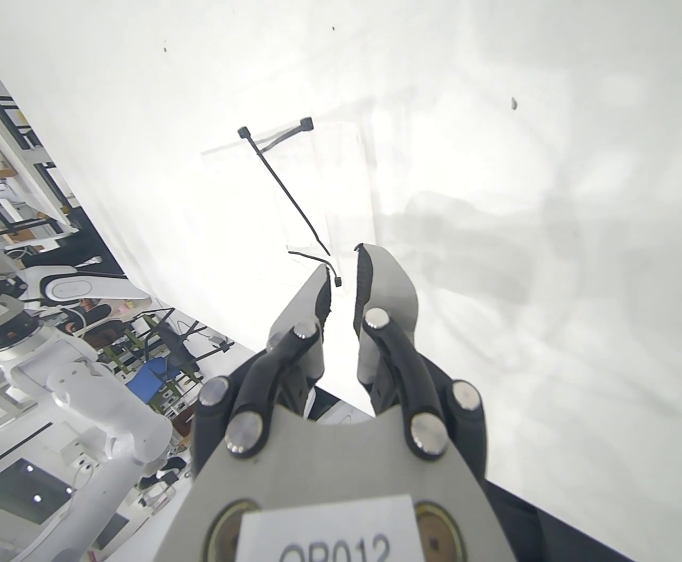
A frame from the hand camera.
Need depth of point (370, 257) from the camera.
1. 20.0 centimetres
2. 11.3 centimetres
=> 2. 11.3 centimetres
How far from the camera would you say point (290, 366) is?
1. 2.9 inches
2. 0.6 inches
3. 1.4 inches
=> 1. 2.9 inches
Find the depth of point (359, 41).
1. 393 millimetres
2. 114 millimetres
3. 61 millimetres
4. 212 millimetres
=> 2. 114 millimetres
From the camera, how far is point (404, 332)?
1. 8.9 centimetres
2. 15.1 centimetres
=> 1. 8.9 centimetres
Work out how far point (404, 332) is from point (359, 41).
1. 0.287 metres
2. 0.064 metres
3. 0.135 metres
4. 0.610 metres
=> 3. 0.135 metres
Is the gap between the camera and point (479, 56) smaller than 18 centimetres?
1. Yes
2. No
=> 1. Yes
